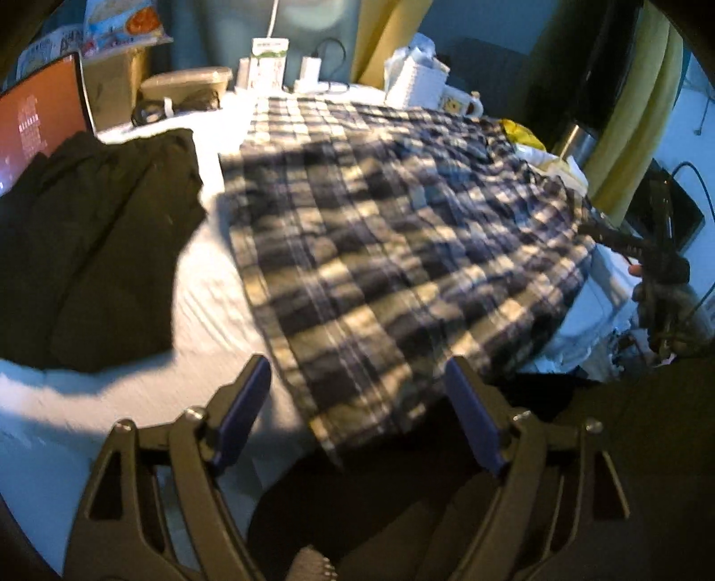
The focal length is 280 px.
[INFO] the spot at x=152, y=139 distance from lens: 19 centimeters
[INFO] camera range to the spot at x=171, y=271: 14 centimeters
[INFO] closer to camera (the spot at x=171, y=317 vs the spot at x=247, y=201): The spot at x=171, y=317
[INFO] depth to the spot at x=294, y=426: 11 centimeters
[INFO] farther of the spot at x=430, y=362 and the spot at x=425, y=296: The spot at x=425, y=296
